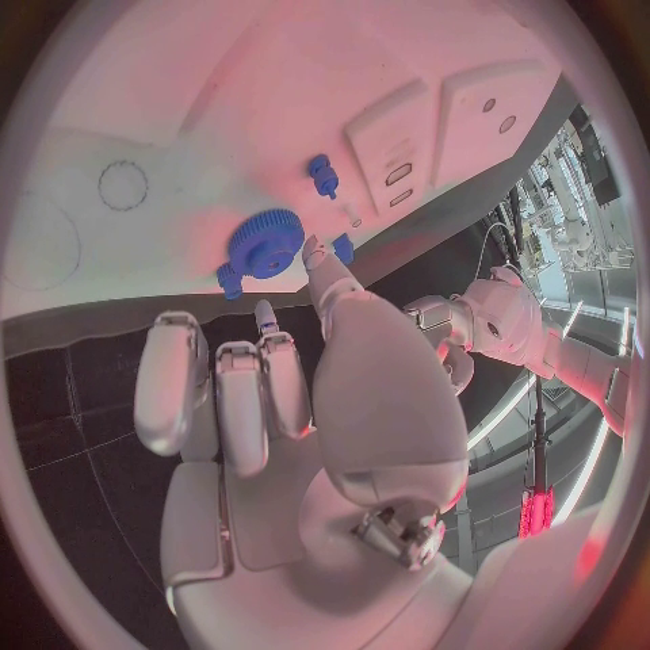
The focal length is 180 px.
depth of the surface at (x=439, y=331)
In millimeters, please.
185 millimeters
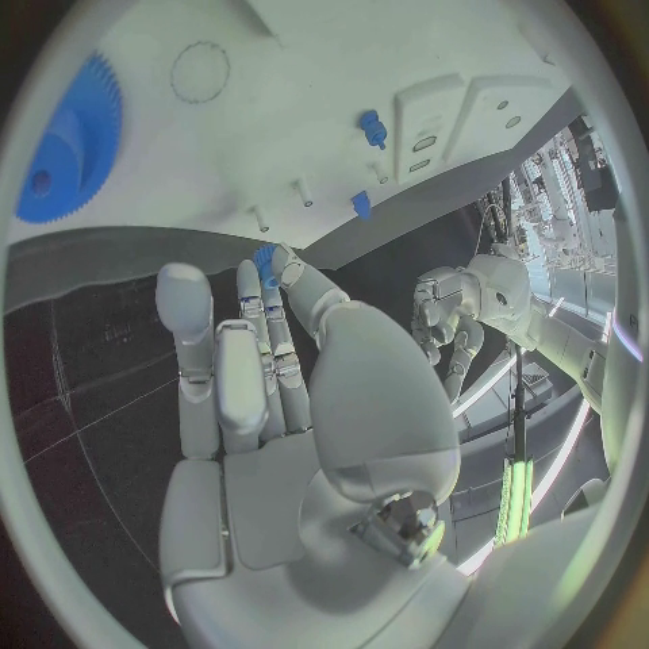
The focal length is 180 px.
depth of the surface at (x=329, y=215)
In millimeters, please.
224 millimeters
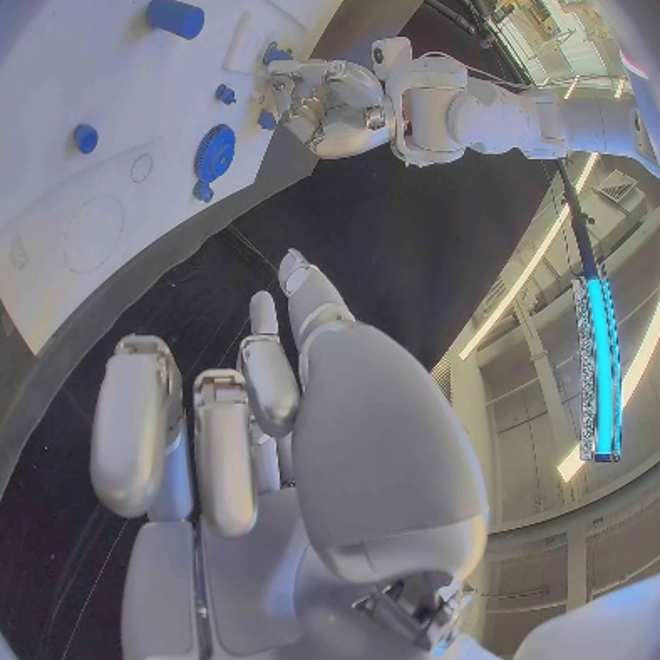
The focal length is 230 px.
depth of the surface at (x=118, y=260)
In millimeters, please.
170 millimeters
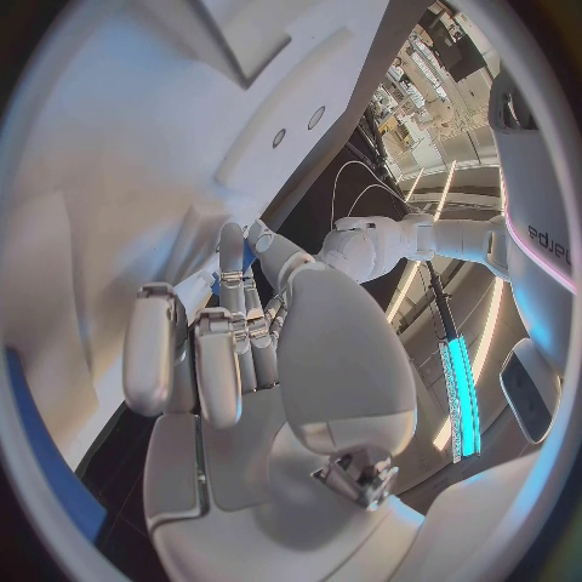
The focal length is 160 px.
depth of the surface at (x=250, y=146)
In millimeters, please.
77 millimeters
